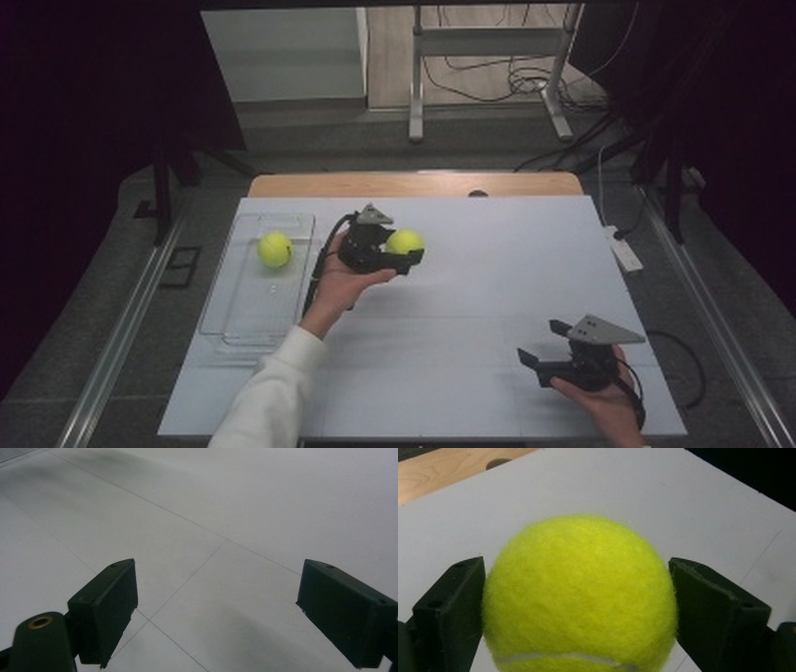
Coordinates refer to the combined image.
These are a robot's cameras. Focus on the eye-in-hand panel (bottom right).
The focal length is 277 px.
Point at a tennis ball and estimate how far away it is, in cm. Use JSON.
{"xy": [580, 611], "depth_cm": 7.1}
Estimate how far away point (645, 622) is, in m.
0.076
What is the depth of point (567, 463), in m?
0.369
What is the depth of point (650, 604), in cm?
7.8
